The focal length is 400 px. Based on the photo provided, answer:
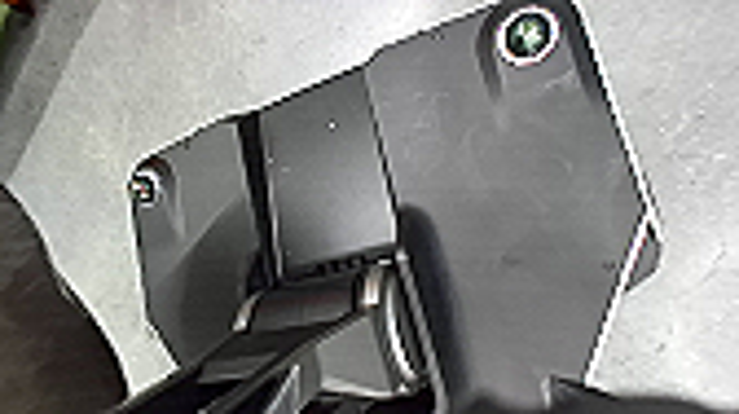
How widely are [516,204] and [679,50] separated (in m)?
0.418

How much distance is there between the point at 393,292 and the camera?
0.364 metres

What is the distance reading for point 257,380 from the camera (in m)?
0.254

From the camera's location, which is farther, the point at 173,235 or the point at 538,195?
the point at 173,235

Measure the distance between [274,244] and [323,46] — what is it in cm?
43.6

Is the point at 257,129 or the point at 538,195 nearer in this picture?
the point at 538,195

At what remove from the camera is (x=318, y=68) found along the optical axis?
2.545ft

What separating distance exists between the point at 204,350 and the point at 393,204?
1.052ft

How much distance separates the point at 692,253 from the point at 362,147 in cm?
50.6

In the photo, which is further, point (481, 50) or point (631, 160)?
point (481, 50)

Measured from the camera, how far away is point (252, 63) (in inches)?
32.58

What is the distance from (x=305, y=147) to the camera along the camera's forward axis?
0.533 metres

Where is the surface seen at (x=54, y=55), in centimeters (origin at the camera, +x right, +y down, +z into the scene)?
(-81.9, -39.8, 103.0)

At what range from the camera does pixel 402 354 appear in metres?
0.358

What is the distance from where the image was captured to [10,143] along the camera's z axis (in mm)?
1127

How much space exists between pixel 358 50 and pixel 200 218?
42.6 centimetres

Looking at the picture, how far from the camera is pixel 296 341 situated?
323 mm

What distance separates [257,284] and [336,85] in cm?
27.6

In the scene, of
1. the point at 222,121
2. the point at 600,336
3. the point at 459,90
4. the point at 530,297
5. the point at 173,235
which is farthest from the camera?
the point at 173,235

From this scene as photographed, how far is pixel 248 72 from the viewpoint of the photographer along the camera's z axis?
83.3 centimetres

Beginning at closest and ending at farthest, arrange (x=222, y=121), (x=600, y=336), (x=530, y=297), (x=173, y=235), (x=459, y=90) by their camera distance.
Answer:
(x=600, y=336) < (x=530, y=297) < (x=459, y=90) < (x=222, y=121) < (x=173, y=235)

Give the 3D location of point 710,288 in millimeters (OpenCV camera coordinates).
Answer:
(492, 117, 570)

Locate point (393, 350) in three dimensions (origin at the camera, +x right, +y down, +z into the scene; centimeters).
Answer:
(2.2, 12.7, 35.3)
